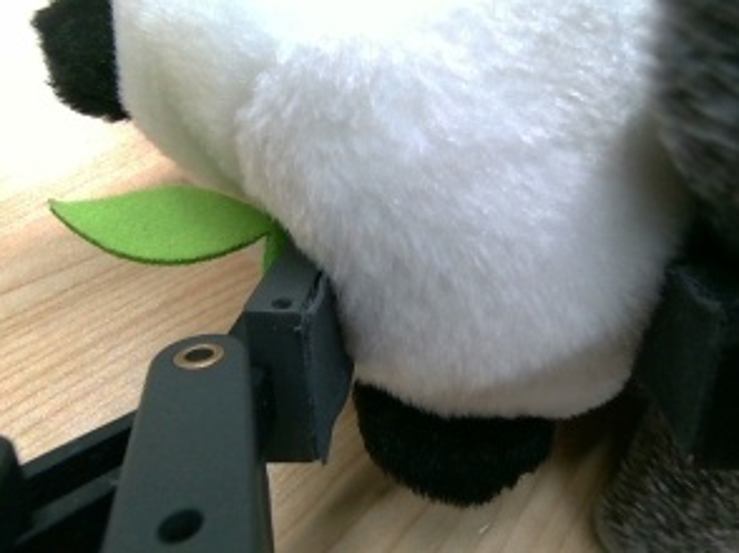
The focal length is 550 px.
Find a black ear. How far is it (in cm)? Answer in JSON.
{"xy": [458, 458], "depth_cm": 9.3}
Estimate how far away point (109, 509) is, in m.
0.063
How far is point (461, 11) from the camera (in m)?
0.073
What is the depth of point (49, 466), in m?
0.063
